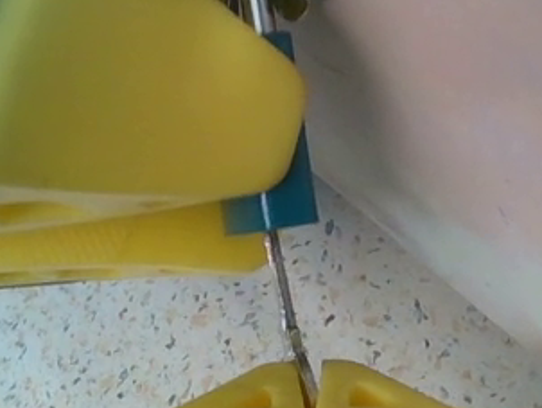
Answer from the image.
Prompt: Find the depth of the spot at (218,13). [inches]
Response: 3.0

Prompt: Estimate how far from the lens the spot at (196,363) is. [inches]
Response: 8.5

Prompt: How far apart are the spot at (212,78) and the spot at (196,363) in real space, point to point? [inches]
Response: 6.0

